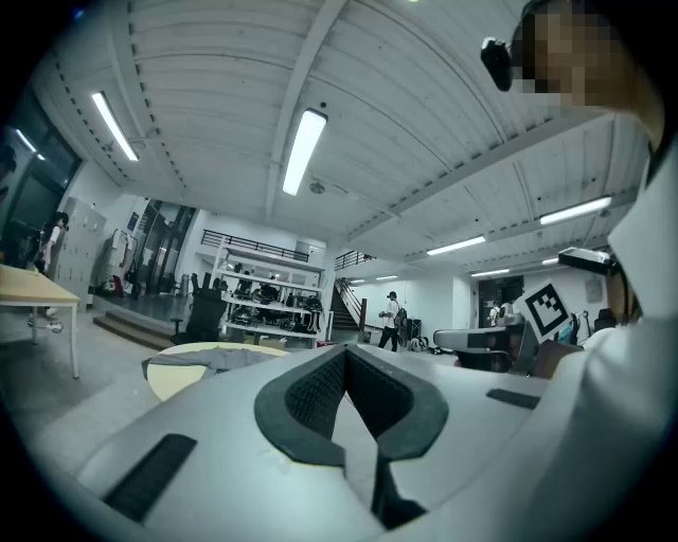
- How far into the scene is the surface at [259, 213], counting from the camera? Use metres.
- Approximately 2.996 metres.
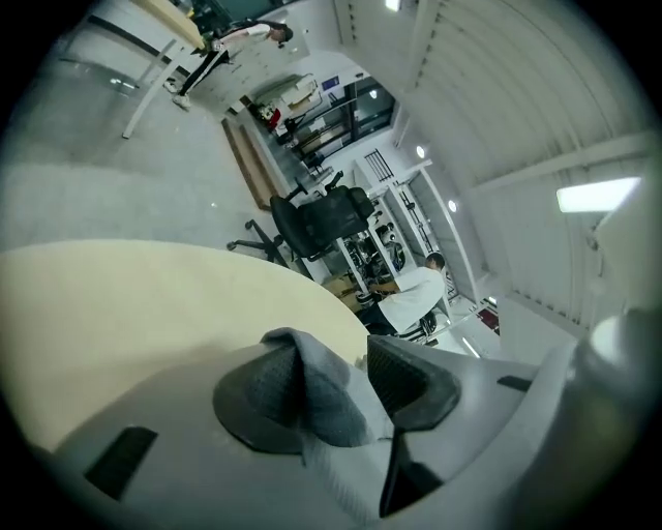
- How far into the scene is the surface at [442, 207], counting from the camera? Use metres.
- Approximately 1.476 metres.
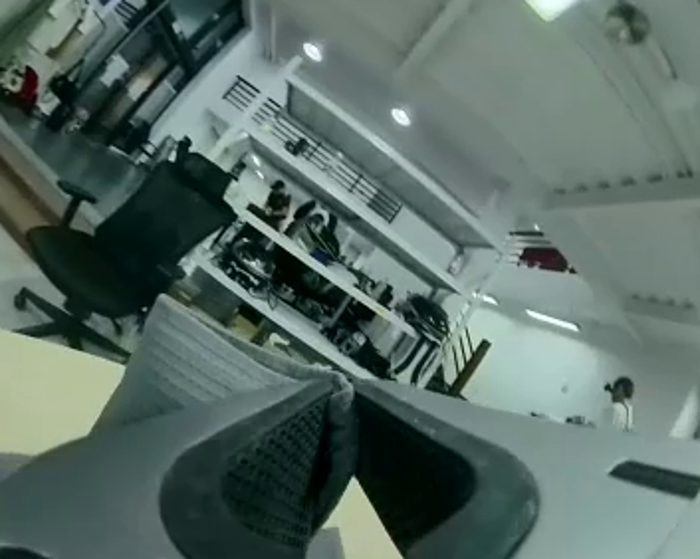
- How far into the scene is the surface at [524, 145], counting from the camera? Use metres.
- Approximately 2.278 metres.
